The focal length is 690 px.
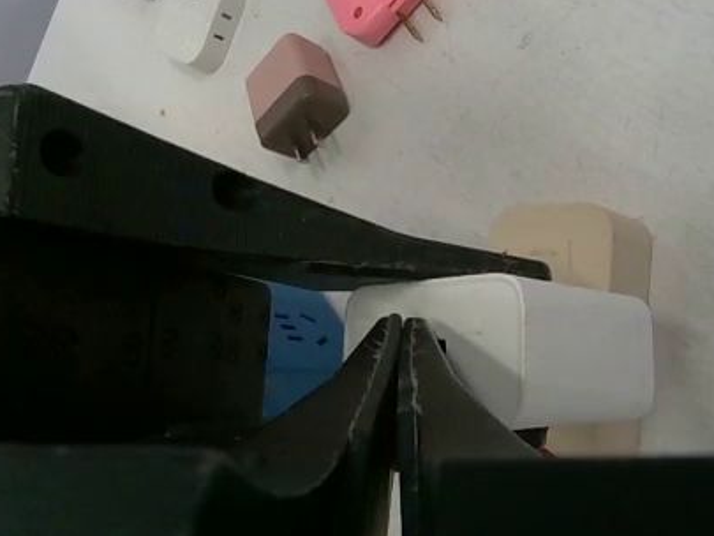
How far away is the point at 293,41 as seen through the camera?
0.331 metres

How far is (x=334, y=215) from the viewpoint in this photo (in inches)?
5.84

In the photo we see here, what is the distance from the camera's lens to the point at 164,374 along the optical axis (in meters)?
0.160

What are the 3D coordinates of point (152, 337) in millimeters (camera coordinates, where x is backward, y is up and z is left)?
(-157, -15, 44)

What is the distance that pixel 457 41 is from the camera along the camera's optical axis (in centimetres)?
28.9

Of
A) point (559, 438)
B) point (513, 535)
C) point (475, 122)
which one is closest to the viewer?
point (513, 535)

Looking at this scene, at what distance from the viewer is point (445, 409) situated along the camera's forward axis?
93 millimetres

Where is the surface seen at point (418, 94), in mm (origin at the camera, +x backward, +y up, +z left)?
(-301, 76, -27)

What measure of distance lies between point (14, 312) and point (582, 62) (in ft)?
0.662

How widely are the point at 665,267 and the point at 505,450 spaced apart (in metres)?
0.158

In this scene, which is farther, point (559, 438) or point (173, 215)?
point (559, 438)

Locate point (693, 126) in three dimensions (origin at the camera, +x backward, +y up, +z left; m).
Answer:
(-0.211, 0.046, -0.108)

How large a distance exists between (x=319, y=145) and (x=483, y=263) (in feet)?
0.600

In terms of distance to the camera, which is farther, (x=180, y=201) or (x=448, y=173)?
(x=448, y=173)

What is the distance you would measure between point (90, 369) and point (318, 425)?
2.76 inches

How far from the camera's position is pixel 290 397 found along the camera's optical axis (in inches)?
10.66

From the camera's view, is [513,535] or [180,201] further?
[180,201]

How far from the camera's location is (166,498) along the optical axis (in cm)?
3.4

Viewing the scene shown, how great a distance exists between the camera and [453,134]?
28.3 centimetres

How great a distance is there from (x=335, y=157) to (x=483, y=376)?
21.4 centimetres

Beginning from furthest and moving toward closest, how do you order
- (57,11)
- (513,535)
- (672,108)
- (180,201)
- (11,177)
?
1. (57,11)
2. (672,108)
3. (180,201)
4. (11,177)
5. (513,535)

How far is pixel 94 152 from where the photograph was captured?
0.122m

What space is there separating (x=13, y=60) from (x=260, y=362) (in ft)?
2.040
